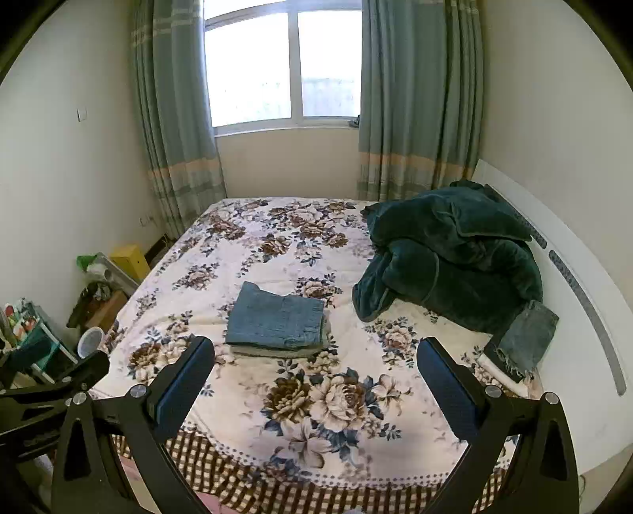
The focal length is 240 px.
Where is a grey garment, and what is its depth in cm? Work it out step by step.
Location: (267, 320)
Endpoints: (231, 312), (322, 321)
Size in pixels = √((322 - 231)² + (321 - 312)²) = 91 px
Real size ≈ 30.4 cm
Depth = focal length · real size / size in pixels = 240 · 30.4 / 91 = 80.2 cm
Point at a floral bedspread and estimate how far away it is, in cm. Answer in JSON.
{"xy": [341, 427], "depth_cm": 57.0}
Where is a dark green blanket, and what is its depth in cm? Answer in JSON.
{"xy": [453, 252], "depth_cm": 80.9}
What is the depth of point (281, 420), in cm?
58.8
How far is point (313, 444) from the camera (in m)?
0.53
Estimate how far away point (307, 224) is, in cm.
138.8
